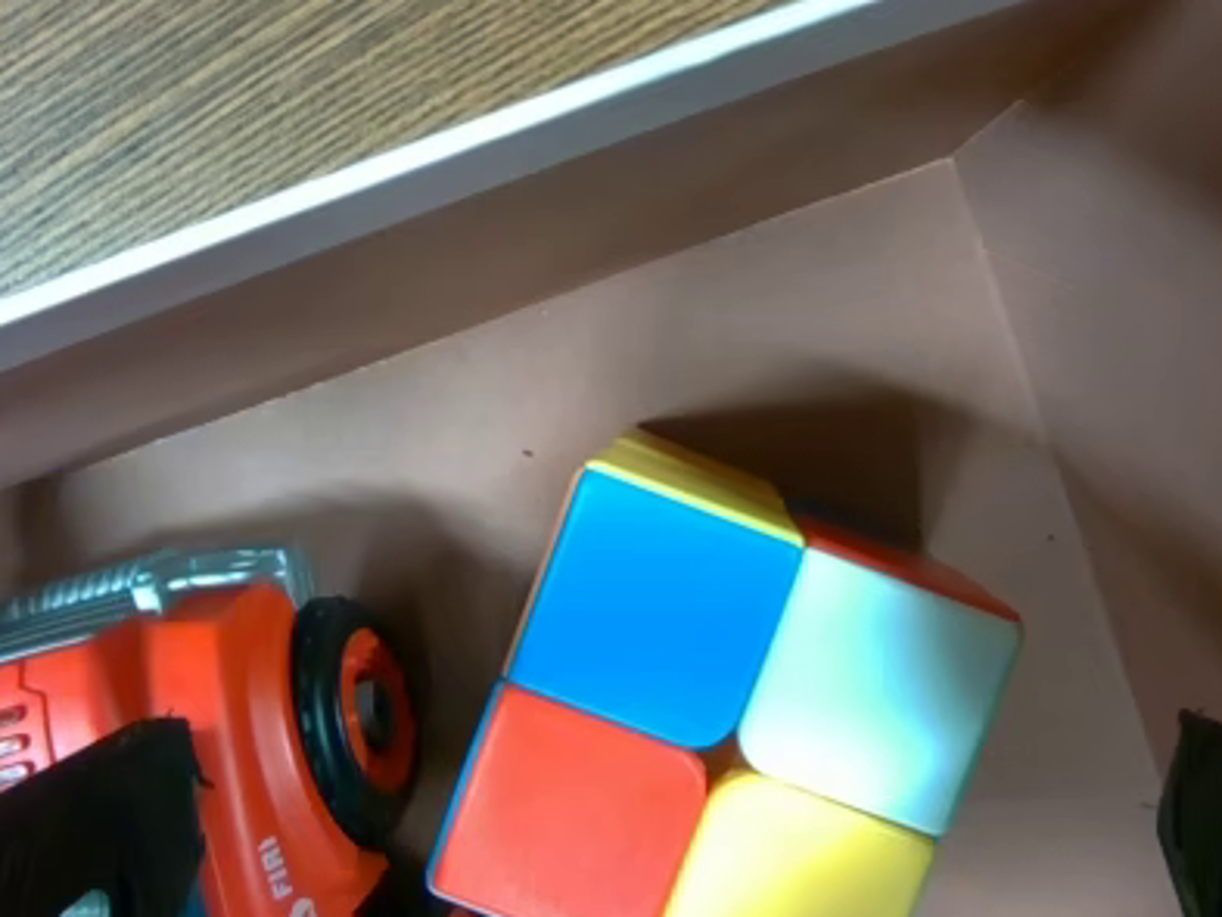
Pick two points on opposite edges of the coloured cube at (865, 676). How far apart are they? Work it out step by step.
Physical span ≈ 2.4 cm
Edges: (772, 644), (990, 719)
Apparent span = √((990 − 772)² + (719 − 644)²) = 231 px
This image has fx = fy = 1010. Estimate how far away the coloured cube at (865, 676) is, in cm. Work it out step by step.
Distance from the camera = focal length × physical span ÷ apparent span = 1010 × 2.4 ÷ 231 = 10.5 cm
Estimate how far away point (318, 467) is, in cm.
15.6
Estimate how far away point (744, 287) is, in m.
0.154
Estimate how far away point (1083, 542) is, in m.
0.155
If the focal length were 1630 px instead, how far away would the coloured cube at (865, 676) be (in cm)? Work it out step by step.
Distance from the camera = focal length × physical span ÷ apparent span = 1630 × 2.4 ÷ 231 = 16.9 cm
